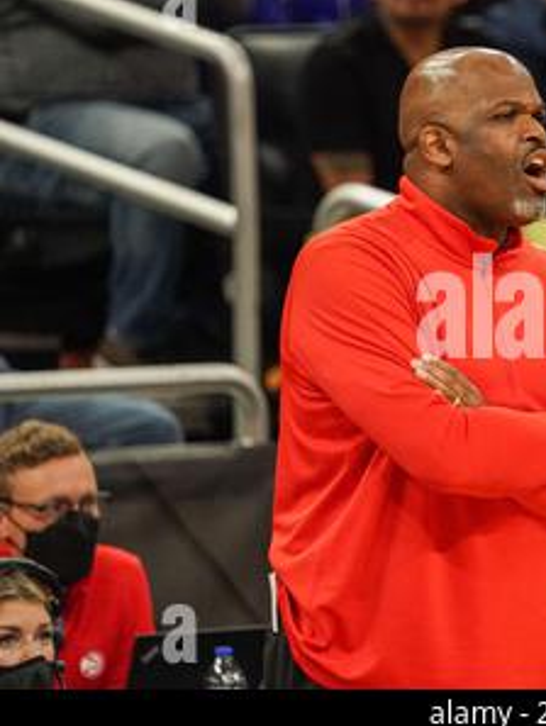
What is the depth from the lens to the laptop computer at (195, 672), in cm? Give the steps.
Edges: (132, 660), (264, 658)
Physical size across the line of sight ~ 23.2 cm
Size in the image = sqrt((264 - 132)**2 + (660 - 658)**2) = 132 px
Focal length ~ 6080 px
Depth = focal length * physical size / size in the image = 6080 * 23.2 / 132 = 1068.6 cm
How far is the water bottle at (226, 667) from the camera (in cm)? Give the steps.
Edges: (226, 645), (226, 689)
Physical size across the line of sight ~ 7.6 cm
Size in the image = 689 - 645 = 44 px
Depth = focal length * physical size / size in the image = 6080 * 7.6 / 44 = 1050.2 cm
